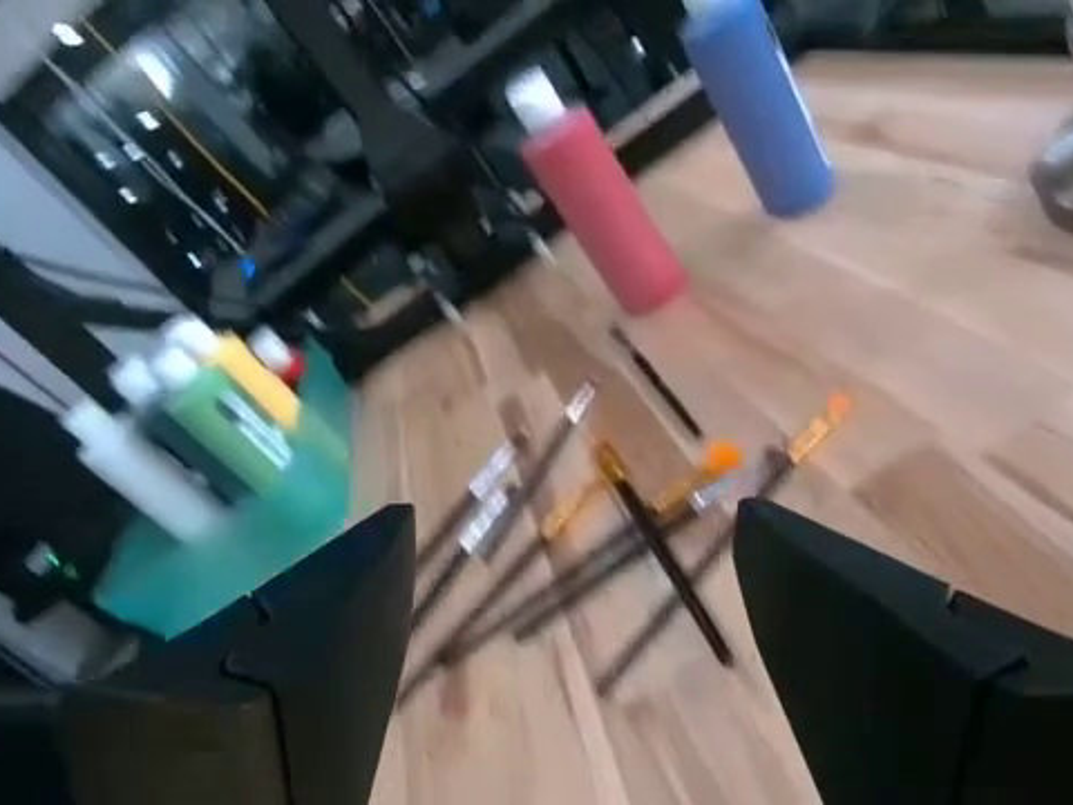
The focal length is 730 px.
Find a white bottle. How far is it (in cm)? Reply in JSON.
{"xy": [119, 457], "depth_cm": 54.8}
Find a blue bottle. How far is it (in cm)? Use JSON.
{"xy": [732, 41], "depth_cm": 41.6}
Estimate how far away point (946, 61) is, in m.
0.512
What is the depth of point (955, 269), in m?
0.352
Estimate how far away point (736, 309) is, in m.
0.439
